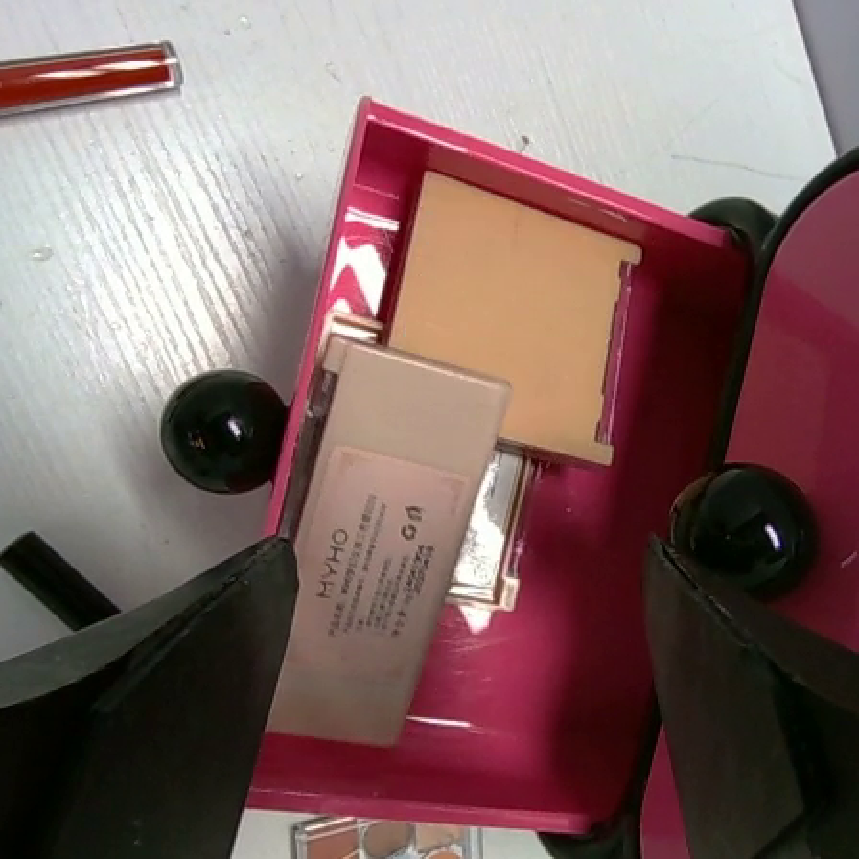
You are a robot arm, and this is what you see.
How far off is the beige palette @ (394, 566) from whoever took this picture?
roughly 19.2 centimeters
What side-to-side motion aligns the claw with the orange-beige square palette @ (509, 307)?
right 0.8 centimeters
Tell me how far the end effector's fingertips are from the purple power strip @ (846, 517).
not in this picture
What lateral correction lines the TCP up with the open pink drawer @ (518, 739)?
right 1.2 centimeters
